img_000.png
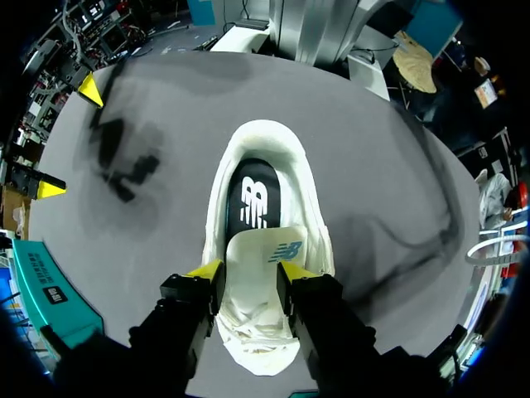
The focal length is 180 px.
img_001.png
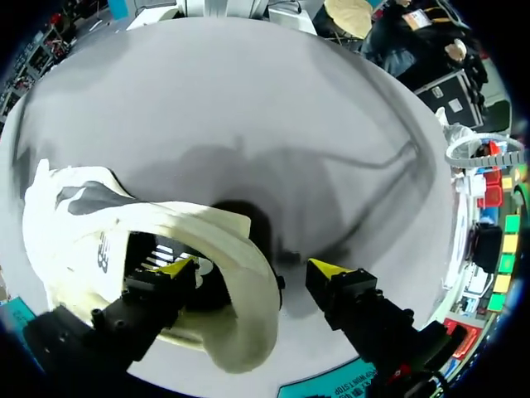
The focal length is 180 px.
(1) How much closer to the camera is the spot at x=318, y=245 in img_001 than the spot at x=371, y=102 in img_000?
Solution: 7.6 cm
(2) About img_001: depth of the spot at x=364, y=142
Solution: around 20.1 cm
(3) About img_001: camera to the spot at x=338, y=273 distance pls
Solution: around 7.6 cm
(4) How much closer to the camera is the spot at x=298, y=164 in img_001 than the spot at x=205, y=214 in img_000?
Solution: 4.2 cm
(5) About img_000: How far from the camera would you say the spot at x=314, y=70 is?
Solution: around 26.5 cm
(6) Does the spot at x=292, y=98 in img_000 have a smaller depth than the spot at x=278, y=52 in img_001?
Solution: no
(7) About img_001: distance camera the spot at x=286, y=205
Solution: around 17.3 cm
